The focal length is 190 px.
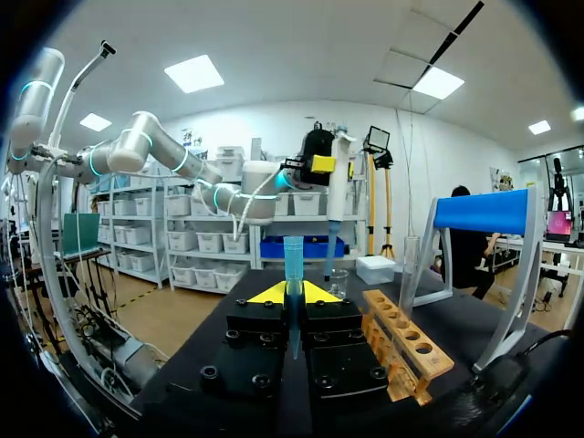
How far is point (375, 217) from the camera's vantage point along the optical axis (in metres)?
2.387

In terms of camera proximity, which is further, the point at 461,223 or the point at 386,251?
the point at 386,251

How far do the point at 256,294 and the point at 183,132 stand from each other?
3041 mm

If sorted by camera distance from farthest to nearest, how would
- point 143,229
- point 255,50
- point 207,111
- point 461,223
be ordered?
point 207,111 → point 143,229 → point 255,50 → point 461,223

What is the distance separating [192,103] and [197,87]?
0.486 m

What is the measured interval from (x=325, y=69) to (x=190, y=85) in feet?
5.447

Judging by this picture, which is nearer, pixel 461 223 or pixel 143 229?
pixel 461 223

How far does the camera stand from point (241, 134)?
2.502 meters

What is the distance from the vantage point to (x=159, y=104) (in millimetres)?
2007

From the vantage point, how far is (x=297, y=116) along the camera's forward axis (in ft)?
8.100

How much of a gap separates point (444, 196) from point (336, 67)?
2466 mm

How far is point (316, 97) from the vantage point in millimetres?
2368

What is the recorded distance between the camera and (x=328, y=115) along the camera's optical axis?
2453 millimetres

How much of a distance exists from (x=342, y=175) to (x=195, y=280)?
2.346 m

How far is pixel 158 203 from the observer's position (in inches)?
85.95

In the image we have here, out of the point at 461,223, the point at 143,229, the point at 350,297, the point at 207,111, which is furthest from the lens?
the point at 207,111

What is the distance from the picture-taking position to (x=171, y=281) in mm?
1994

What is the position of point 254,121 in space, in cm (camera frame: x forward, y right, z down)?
(249.1, -59.6, -130.9)

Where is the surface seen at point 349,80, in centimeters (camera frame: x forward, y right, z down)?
(192.3, 67.5, -165.7)

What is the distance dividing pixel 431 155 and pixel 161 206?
412.8 centimetres

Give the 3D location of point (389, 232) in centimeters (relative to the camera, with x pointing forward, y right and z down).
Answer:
(194.2, 102.7, 20.6)

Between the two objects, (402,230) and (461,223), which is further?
(402,230)

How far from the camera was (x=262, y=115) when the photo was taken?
2.485m
